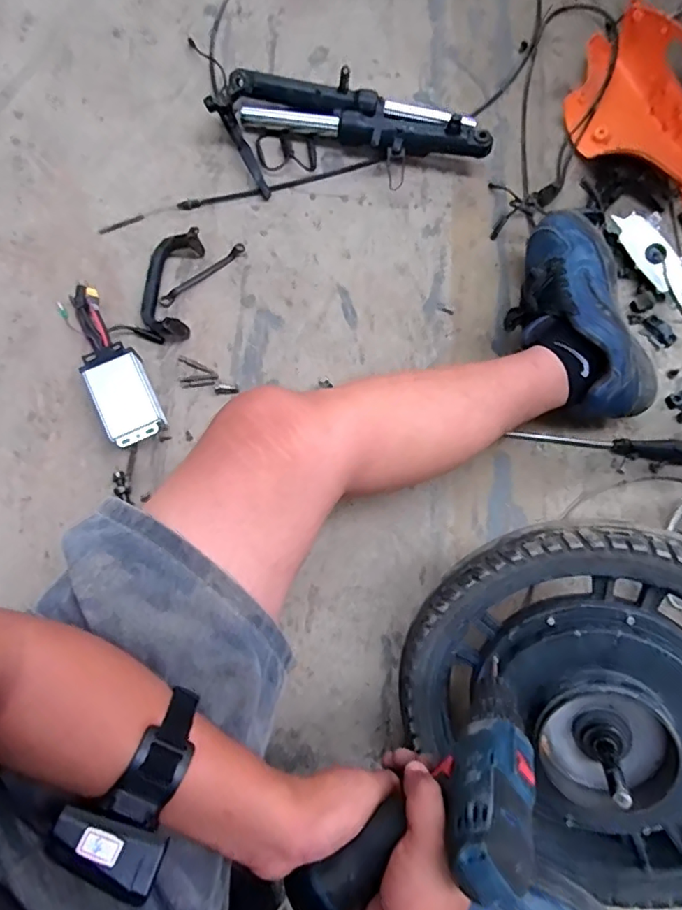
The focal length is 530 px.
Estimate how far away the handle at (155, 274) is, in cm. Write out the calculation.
Opposite edges: (192, 227), (170, 343)
Physical size across the view ≈ 15.8 cm
Apparent size = √((192 - 170)² + (343 - 227)²) = 118 px
Depth = focal length · physical size / apparent size = 530 · 15.8 / 118 = 71.0 cm
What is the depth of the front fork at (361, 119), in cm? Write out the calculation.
Opposite edges: (229, 87), (492, 137)
Physical size across the view ≈ 39.0 cm
Apparent size = √((492 - 229)² + (137 - 87)²) = 268 px
Depth = focal length · physical size / apparent size = 530 · 39.0 / 268 = 77.1 cm
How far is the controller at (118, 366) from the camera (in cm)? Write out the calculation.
Opposite edges: (76, 286), (142, 441)
Physical size across the view ≈ 21.4 cm
Apparent size = √((142 - 76)² + (441 - 286)²) = 168 px
Depth = focal length · physical size / apparent size = 530 · 21.4 / 168 = 67.5 cm
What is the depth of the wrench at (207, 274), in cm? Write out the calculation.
Opposite edges: (160, 305), (244, 245)
Physical size across the view ≈ 14.2 cm
Apparent size = √((244 - 160)² + (305 - 245)²) = 103 px
Depth = focal length · physical size / apparent size = 530 · 14.2 / 103 = 73.1 cm
